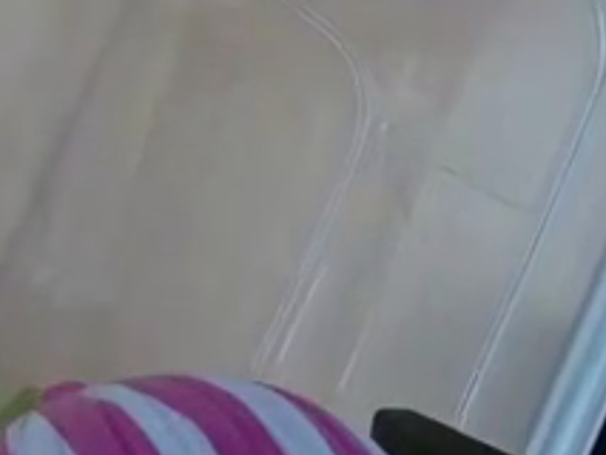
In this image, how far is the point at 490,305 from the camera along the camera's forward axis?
0.629 ft

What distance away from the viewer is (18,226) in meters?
0.145

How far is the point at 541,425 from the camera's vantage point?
195mm

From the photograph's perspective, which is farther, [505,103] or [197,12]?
[505,103]

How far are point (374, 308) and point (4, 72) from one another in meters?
0.080

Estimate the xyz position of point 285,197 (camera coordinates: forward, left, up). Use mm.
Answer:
(169, 4, 5)

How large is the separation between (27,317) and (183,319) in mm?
28

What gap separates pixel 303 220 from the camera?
0.561 ft

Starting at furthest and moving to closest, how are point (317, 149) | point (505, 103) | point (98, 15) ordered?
point (505, 103) > point (317, 149) > point (98, 15)

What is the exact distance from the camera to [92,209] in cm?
15.1

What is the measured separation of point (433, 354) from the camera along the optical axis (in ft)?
0.607

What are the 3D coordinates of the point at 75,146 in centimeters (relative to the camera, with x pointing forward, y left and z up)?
(15.0, 3.7, 1.4)

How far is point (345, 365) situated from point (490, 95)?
60 millimetres

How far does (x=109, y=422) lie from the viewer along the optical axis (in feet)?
0.248

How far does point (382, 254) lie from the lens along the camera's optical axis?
7.06 inches

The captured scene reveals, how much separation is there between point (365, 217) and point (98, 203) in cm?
5.2

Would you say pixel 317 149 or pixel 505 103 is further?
pixel 505 103

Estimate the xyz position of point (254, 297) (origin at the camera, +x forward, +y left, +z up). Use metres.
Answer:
(0.166, 0.009, -0.012)

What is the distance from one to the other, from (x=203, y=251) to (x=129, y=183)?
0.059ft

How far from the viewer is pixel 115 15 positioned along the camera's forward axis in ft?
0.504

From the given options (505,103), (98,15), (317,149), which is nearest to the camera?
(98,15)

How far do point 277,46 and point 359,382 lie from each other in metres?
0.063
